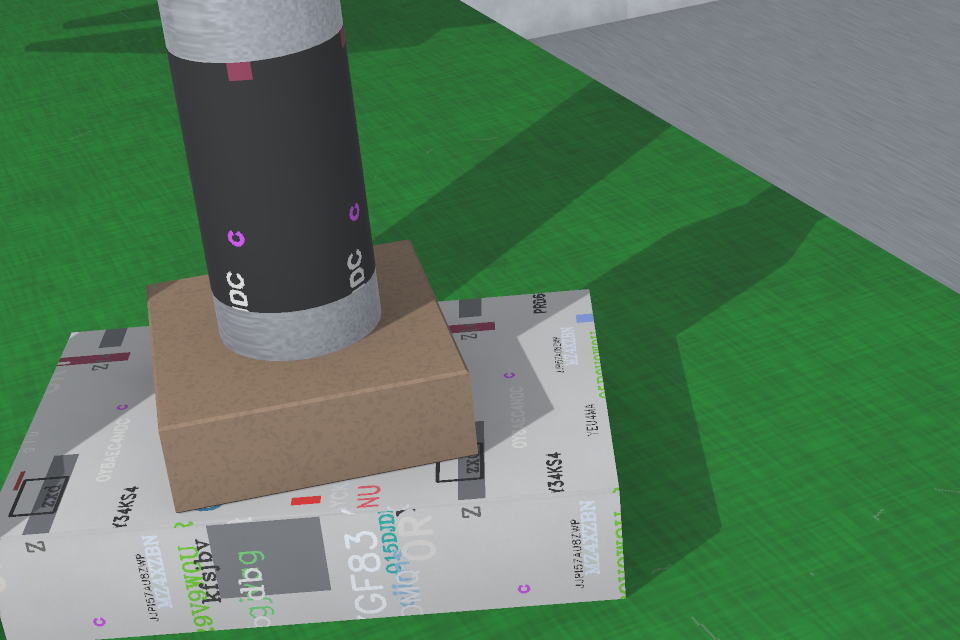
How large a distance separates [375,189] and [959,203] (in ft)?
6.29

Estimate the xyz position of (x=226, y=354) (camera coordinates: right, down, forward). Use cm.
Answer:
(-7.1, 1.0, 45.7)

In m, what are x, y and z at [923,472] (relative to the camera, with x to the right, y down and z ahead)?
(0.132, 0.045, 0.486)

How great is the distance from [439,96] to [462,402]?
39.3 centimetres

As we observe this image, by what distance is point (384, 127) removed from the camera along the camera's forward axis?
2.556ft

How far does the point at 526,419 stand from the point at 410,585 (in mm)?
58

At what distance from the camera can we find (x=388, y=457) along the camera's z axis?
44.4 cm

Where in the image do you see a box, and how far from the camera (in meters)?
(308, 403), 0.431 meters

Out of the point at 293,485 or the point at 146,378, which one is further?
the point at 146,378

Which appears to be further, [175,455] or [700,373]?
[700,373]

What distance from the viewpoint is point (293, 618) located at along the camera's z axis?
44.8cm

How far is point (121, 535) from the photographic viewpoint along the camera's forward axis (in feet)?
1.43

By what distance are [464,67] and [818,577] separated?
0.46m

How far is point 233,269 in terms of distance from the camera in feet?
1.45

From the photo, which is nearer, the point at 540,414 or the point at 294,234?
the point at 294,234

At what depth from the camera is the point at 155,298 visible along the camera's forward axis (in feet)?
1.62

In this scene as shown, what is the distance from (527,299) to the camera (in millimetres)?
530

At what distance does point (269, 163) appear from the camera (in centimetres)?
42.3
